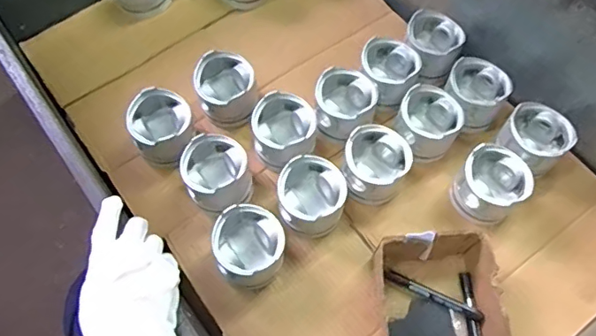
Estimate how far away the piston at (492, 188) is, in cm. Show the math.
Opposite edges: (513, 152), (472, 221)
Physical size ~ 13.1 cm
Size in pixels = sqrt((513 - 472)**2 + (221 - 152)**2) = 80 px
Focal length ~ 500 px
Depth = focal length * physical size / size in pixels = 500 * 13.1 / 80 = 81.9 cm
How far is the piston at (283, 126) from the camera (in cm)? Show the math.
Opposite edges: (277, 90), (277, 171)
Physical size ~ 13.7 cm
Size in pixels = 171 - 90 = 81 px
Depth = focal length * physical size / size in pixels = 500 * 13.7 / 81 = 84.6 cm
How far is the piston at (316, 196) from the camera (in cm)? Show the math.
Opposite edges: (313, 154), (313, 237)
Physical size ~ 13.0 cm
Size in pixels = 237 - 154 = 83 px
Depth = focal length * physical size / size in pixels = 500 * 13.0 / 83 = 78.3 cm
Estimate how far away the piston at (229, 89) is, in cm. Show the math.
Opposite edges: (224, 51), (224, 128)
Physical size ~ 13.8 cm
Size in pixels = 128 - 51 = 77 px
Depth = focal length * physical size / size in pixels = 500 * 13.8 / 77 = 89.6 cm
